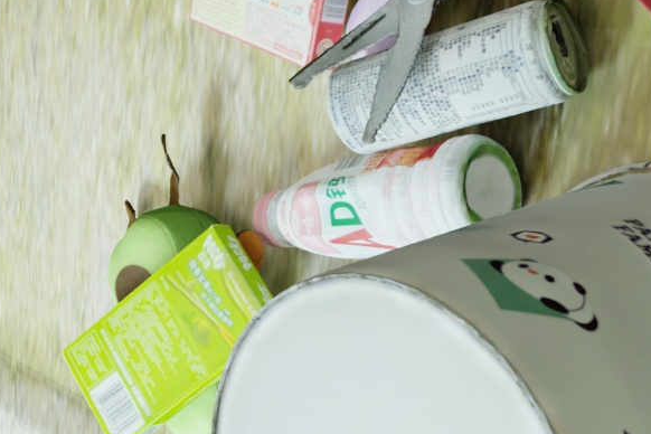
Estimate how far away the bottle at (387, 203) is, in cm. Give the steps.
Endpoints: (260, 237), (512, 157)
Physical size ≈ 16.8 cm
Apparent size = √((512 − 260)² + (237 − 157)²) = 264 px
Focal length ≈ 1030 px
Distance from the camera = focal length × physical size ÷ apparent size = 1030 × 16.8 ÷ 264 = 65.5 cm
